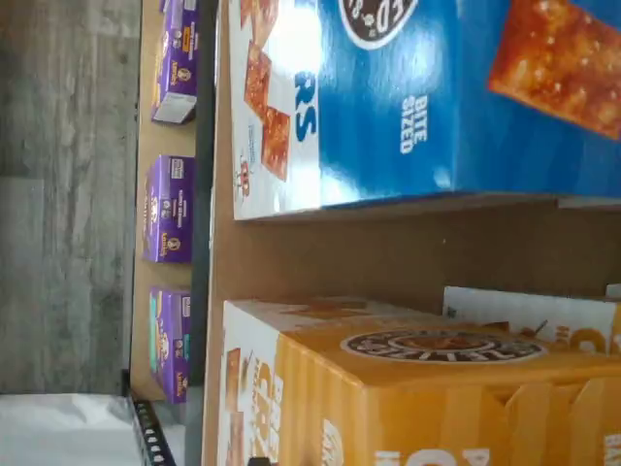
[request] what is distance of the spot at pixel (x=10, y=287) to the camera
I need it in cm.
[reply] Around 92.9 centimeters.
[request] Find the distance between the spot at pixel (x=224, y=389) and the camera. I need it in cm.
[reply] Around 29.8 centimeters.
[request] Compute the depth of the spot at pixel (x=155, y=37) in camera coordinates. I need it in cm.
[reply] Around 94.4 centimeters.
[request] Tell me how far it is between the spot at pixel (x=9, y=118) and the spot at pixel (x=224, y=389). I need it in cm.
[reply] Around 81.7 centimeters.
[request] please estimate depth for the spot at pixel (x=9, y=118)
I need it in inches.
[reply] Around 36.6 inches.
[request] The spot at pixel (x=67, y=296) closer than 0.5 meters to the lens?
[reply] Nope.
